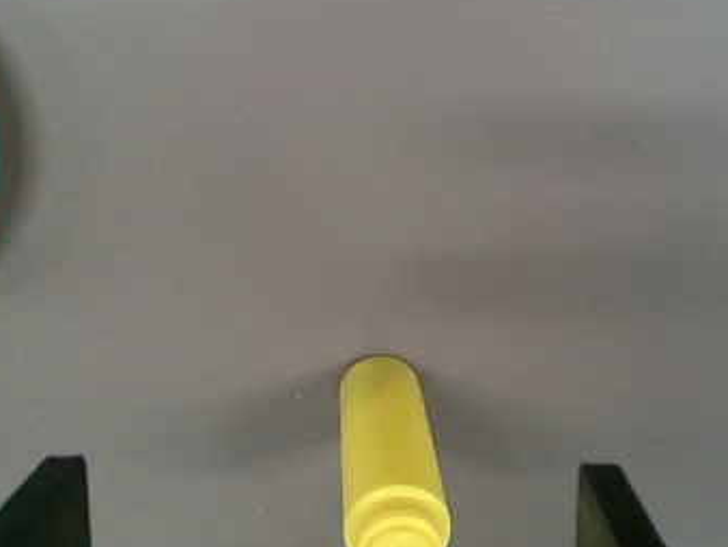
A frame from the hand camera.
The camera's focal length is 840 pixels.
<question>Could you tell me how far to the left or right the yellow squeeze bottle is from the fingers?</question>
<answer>The side-to-side move that centers the gripper on the yellow squeeze bottle is 0.013 metres to the right.</answer>
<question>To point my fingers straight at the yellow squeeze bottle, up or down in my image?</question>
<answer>For pointing at the yellow squeeze bottle, the required shift in the wrist image is down.</answer>
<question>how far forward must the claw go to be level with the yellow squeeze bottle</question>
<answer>Counting only the direction the gripper points, the yellow squeeze bottle is ahead of the jaw tips by 0.179 metres.</answer>
